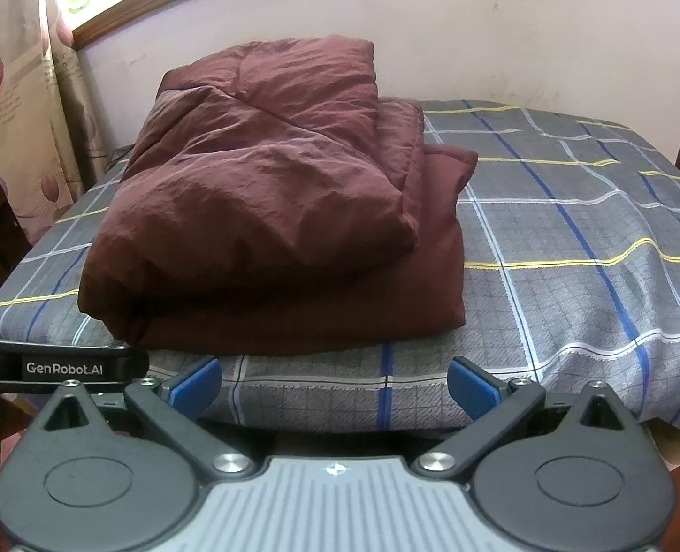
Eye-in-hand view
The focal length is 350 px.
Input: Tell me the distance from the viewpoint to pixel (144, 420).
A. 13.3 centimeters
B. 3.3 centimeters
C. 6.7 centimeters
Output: C
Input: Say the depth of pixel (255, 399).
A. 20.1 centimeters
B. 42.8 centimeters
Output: A
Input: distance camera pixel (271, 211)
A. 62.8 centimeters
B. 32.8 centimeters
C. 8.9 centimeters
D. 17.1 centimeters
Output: D
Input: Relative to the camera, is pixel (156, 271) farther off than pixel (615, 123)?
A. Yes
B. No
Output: B
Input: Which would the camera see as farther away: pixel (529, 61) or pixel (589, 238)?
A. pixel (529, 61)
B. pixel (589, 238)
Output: A
